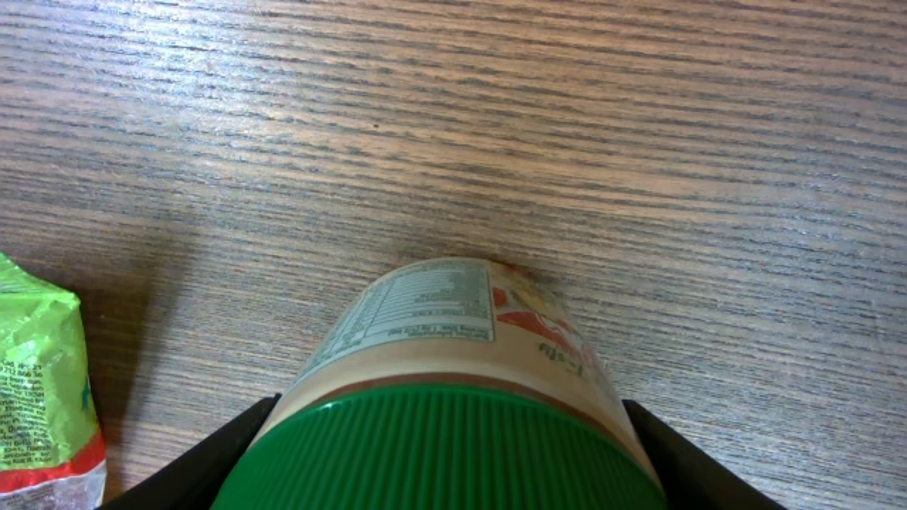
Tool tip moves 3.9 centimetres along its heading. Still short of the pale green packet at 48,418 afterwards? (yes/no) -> No
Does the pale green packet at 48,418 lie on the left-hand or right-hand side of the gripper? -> Left
